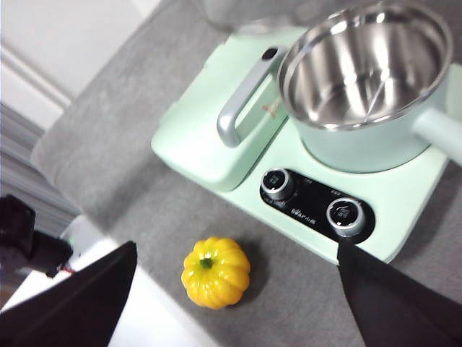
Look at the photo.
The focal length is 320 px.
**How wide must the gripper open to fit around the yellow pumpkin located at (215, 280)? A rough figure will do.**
Around 8 cm

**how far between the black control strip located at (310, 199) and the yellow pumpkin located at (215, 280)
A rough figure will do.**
Around 14 cm

